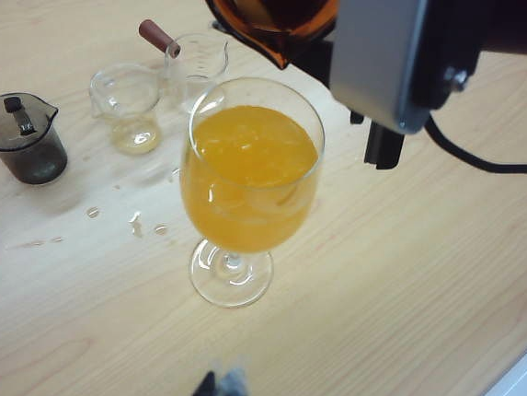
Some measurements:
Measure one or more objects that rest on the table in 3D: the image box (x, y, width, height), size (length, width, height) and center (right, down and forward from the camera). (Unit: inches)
- wine glass: [180, 77, 145, 230]; [2.8, 2.7, 7.7]; [-0.6, 0.7, 11.1] in

